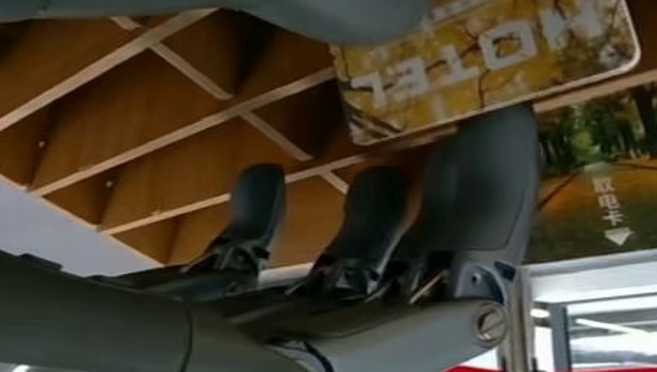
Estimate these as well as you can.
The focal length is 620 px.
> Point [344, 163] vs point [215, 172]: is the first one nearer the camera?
yes
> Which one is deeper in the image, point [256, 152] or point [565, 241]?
point [256, 152]
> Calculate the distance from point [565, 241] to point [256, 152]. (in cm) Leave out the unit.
9.1
